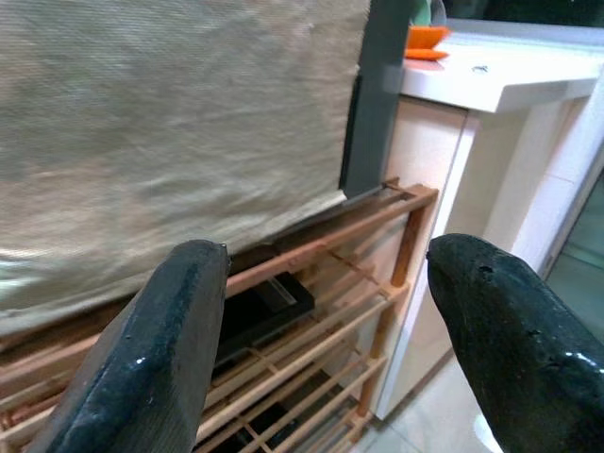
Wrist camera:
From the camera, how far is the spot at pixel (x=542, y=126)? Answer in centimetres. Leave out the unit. 80
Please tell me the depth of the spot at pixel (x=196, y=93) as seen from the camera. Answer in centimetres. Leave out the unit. 27
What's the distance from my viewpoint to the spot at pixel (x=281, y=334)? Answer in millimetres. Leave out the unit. 566
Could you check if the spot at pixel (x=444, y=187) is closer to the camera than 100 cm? Yes.
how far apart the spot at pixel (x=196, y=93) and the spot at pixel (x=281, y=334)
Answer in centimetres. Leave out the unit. 40
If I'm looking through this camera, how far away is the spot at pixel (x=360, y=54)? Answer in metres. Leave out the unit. 0.38
